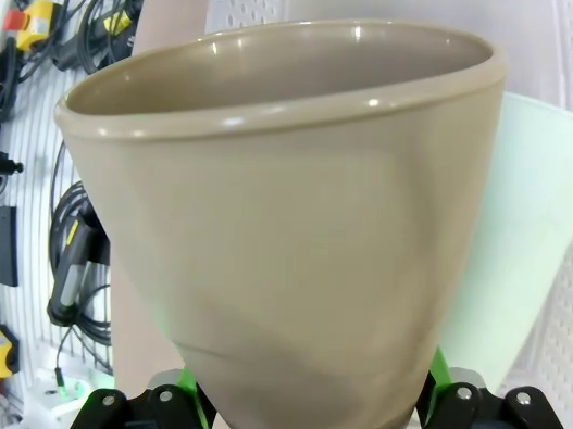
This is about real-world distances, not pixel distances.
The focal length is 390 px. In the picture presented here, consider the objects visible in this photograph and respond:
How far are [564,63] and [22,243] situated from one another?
79.4cm

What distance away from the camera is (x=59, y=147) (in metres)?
0.57

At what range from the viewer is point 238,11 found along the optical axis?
20.1 centimetres

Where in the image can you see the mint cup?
(527,237)

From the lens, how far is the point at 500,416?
0.08m

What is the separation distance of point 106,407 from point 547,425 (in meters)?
0.11

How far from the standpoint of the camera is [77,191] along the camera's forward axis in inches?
20.41

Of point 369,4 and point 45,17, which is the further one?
point 45,17

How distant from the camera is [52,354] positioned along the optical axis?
0.56 meters

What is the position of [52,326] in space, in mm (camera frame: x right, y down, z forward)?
(-404, 189, 579)

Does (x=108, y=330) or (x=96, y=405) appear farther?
(x=108, y=330)

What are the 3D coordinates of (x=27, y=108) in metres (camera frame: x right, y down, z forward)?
(-0.484, -0.197, 0.608)

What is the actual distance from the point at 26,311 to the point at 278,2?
2.215 ft

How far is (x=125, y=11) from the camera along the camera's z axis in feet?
1.59

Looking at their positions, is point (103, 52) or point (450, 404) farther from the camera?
point (103, 52)

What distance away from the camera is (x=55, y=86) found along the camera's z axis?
57.6cm

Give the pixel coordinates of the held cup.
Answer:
(288, 226)

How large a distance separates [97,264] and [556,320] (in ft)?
1.81

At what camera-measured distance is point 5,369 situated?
1.950 feet
